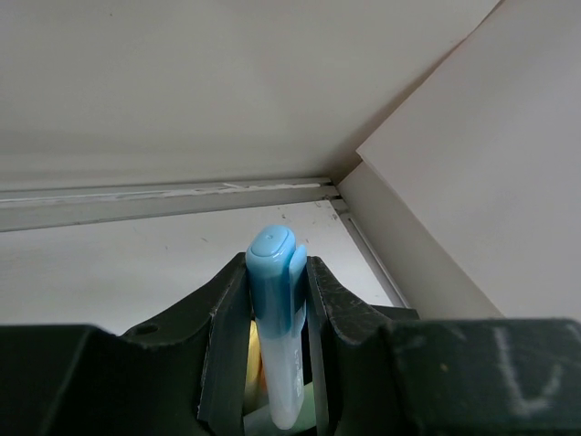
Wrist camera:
measured distance point (490,138) to the light blue marker at (273,313): 43 cm
farther from camera (point (69,228) vs the light blue marker at (273,313)): point (69,228)
closer to camera (point (164,161) vs point (446,137)): point (164,161)
measured depth of point (205,362): 7 cm
point (426,421) vs point (464,52) nearer camera: point (426,421)
